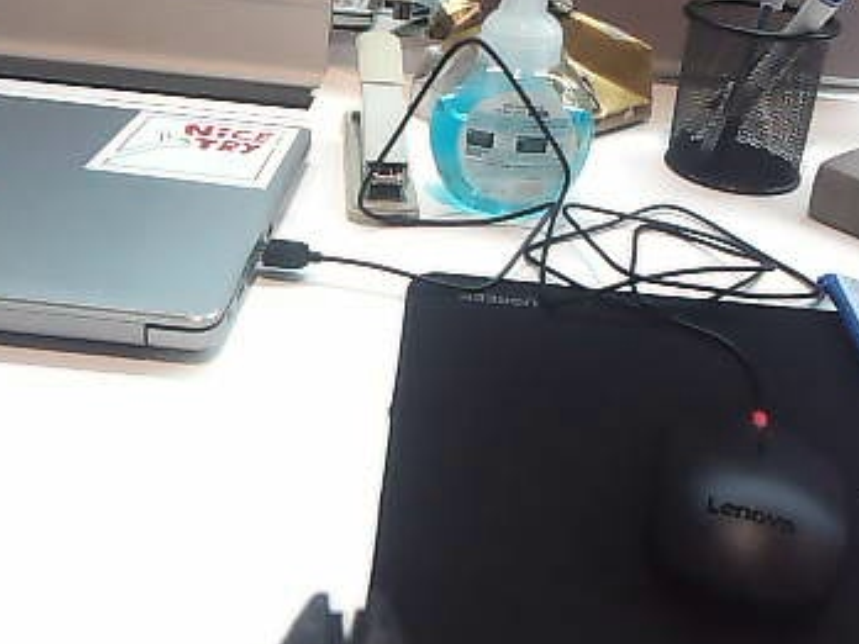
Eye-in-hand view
> If we want the blue soap bottle at (x=494, y=154) and the laptop less likely to touch, which way should the laptop be nudged sideways in the picture, right or left?
A. right
B. left
B
> If the image were flipped left-to-right, on which side of the dark mouse would the blue soap bottle at (x=494, y=154) be, left or right?
A. left
B. right
B
> From the camera's view, is the claim 'the laptop is not left of the dark mouse' mistaken?
A. yes
B. no
A
> Would a student be correct in claiming the camera is closer to the dark mouse than to the laptop?
A. no
B. yes
B
> Suppose the image is rotated 180 degrees. Which of the blue soap bottle at (x=494, y=154) or the dark mouse would end up nearer the bottom edge?
A. the blue soap bottle
B. the dark mouse
A
> Suppose a depth sensor's output is colored so far things are bright and near things are dark. Which of the laptop or the dark mouse shows up darker?
A. the laptop
B. the dark mouse
B
